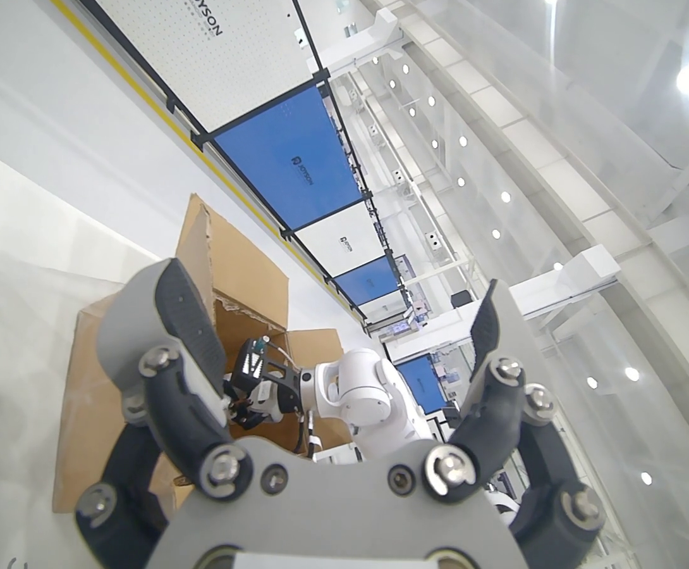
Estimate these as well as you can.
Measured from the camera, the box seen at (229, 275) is 47 cm away.
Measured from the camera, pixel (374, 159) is 752 cm away.
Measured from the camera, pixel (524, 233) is 645 cm away.
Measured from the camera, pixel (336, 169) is 307 cm away.
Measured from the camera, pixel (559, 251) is 580 cm away.
